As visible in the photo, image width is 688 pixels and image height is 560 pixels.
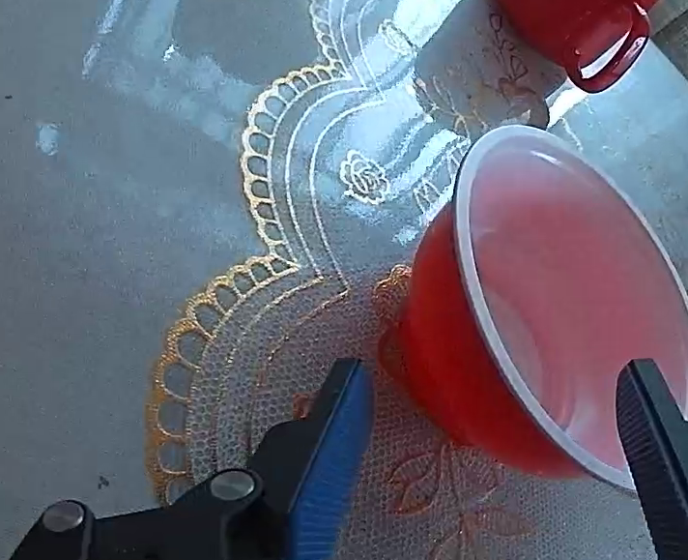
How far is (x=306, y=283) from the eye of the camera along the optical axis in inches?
6.94

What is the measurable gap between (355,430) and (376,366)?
0.210 feet

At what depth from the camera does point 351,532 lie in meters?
0.149

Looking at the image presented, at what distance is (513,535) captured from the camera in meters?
0.175

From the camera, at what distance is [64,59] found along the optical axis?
0.155 metres

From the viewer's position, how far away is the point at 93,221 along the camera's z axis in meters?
0.144

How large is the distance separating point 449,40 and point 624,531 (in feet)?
0.820

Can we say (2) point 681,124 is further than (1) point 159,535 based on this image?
Yes

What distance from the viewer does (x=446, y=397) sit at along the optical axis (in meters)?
0.161

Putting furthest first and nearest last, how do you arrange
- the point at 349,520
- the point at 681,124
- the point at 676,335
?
the point at 681,124, the point at 676,335, the point at 349,520

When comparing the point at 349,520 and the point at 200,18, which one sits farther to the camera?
the point at 200,18

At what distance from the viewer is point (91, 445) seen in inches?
4.83

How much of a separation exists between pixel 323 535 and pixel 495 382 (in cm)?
6.3

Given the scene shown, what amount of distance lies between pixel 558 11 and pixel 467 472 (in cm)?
28.2

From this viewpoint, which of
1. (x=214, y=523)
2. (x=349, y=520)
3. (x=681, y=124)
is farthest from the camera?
(x=681, y=124)

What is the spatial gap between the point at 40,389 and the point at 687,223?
1.375 feet

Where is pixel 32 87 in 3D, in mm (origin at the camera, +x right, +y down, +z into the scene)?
(-91, -49, 145)

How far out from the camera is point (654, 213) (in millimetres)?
348

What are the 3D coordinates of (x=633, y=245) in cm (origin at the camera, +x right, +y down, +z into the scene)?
(10.6, -1.2, 20.1)

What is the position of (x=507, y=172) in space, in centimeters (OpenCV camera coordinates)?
(5.2, -3.4, 18.4)

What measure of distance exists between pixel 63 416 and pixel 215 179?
0.272ft

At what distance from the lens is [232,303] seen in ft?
0.525

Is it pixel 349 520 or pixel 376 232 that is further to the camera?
pixel 376 232
